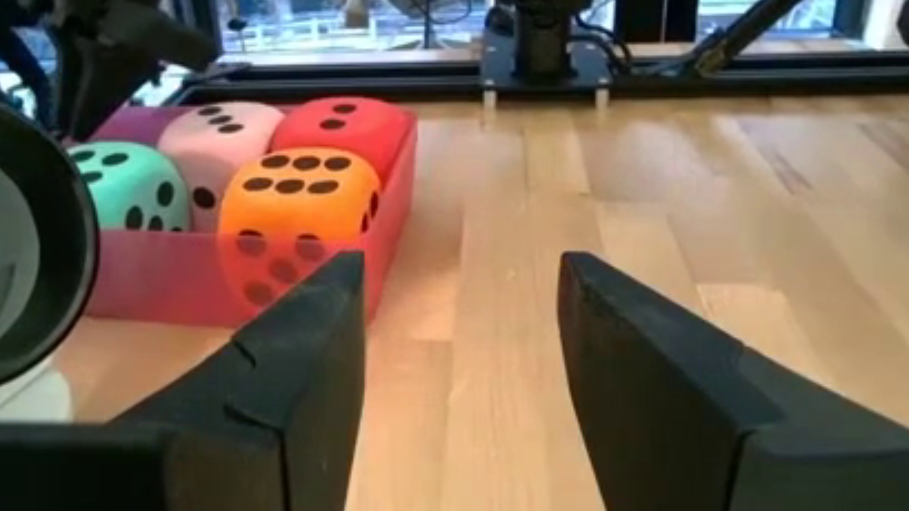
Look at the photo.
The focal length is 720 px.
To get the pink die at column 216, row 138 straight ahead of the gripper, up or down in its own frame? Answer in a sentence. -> In gripper coordinates, the vertical direction toward the pink die at column 216, row 138 is down.
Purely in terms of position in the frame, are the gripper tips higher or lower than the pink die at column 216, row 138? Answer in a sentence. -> In the frame, the gripper tips appear lower than the pink die at column 216, row 138.
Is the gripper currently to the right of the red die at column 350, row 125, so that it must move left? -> Yes.
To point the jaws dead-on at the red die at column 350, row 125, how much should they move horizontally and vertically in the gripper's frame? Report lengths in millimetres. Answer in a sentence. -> To line the gripper up with the red die at column 350, row 125 in its own frame, it should move 38 millimeters left and 89 millimeters down.
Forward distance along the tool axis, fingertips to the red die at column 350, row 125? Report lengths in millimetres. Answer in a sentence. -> The red die at column 350, row 125 is 364 millimeters ahead.
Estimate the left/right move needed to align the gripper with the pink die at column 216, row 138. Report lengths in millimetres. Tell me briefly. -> From here, 128 millimeters left.
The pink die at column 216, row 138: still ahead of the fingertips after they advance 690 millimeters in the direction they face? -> No.
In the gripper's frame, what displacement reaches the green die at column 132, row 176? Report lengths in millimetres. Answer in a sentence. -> You'd move 169 millimeters left, 105 millimeters down and 313 millimeters forward.
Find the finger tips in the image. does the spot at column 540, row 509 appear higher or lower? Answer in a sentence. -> The spot at column 540, row 509 is lower in the image.
